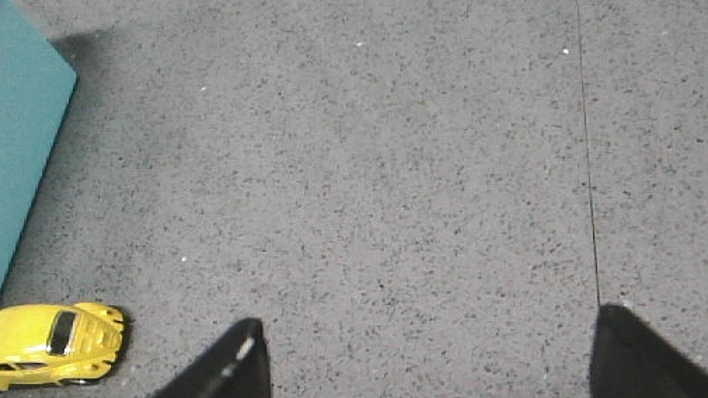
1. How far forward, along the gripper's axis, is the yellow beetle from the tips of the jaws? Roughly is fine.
24 cm along the approach axis.
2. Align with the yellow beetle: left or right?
The yellow beetle? left.
